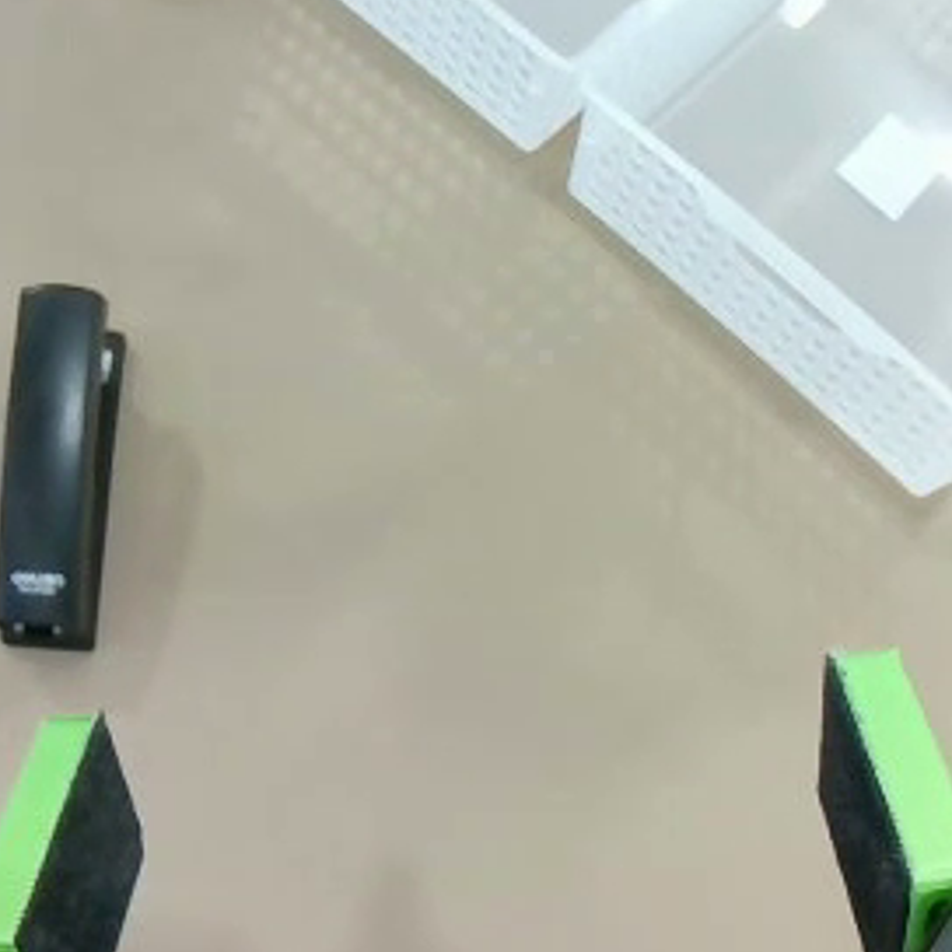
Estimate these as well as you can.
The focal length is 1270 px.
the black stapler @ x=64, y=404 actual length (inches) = 4.7
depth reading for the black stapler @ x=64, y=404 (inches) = 15.8
